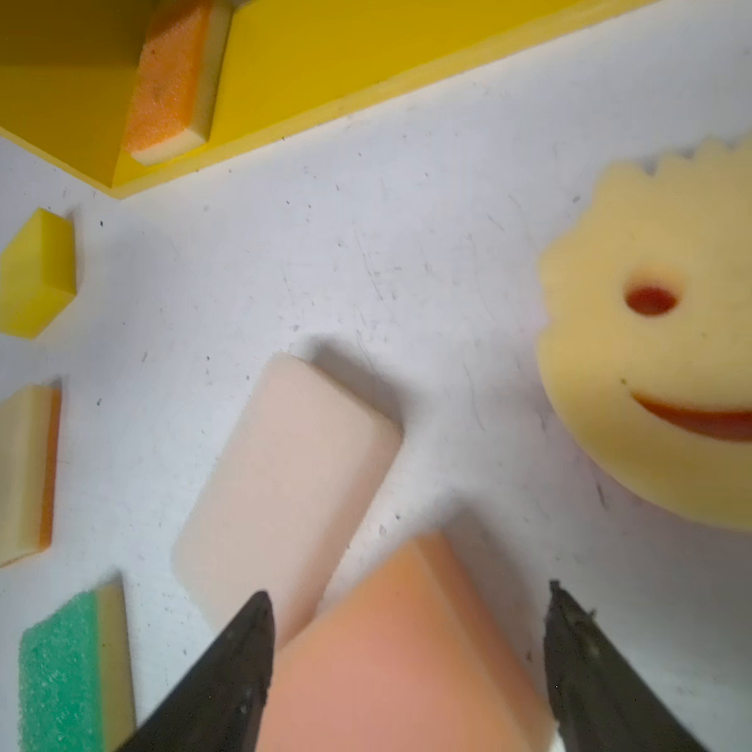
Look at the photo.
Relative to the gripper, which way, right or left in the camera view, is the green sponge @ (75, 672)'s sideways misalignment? left
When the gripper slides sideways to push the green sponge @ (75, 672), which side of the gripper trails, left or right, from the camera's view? right
